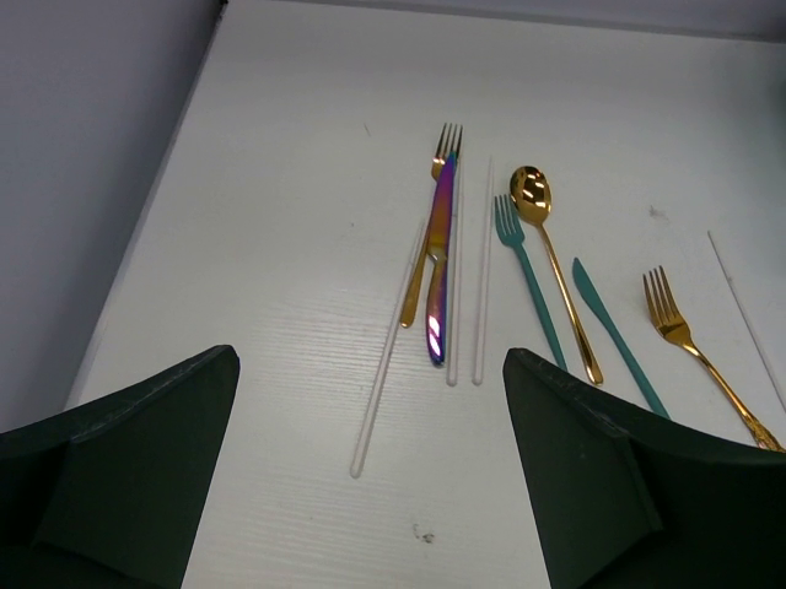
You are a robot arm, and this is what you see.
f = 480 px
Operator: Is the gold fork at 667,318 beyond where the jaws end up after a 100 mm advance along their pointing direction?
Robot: yes
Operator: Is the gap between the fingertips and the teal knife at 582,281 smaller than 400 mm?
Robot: yes
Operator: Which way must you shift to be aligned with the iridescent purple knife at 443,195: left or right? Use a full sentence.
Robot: To line up with the iridescent purple knife at 443,195, the gripper must shift right.
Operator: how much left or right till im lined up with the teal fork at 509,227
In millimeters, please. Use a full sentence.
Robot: The TCP must translate sideways to align with the teal fork at 509,227, by 115 mm to the right.
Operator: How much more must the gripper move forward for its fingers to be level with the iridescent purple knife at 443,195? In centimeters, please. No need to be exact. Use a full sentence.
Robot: Measured along the approach axis, the fingertips are short of the iridescent purple knife at 443,195 by 28 cm.
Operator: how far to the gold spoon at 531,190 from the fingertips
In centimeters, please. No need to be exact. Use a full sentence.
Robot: From the end effector fingertips to the gold spoon at 531,190 it is 33 cm.
